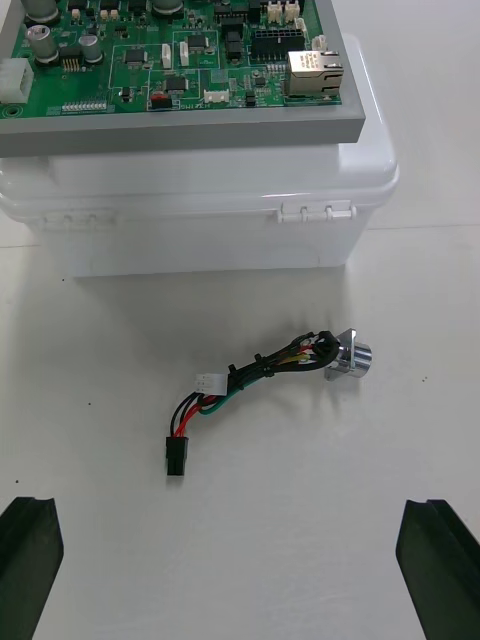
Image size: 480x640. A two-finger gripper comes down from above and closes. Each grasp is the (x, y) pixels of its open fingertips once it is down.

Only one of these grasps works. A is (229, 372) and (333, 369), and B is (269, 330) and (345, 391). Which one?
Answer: B

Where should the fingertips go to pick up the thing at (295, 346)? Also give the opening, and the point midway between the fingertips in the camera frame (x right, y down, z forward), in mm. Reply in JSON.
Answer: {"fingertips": [[216, 361], [248, 408]], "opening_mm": 42, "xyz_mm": [-2, 46, 286]}

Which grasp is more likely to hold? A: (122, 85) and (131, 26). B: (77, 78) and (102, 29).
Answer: B

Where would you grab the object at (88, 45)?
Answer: [[9, 48], [128, 61]]

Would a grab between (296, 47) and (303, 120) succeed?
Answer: Yes

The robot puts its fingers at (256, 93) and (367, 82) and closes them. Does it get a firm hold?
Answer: Yes

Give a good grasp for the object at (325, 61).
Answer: [[249, 73], [376, 89]]

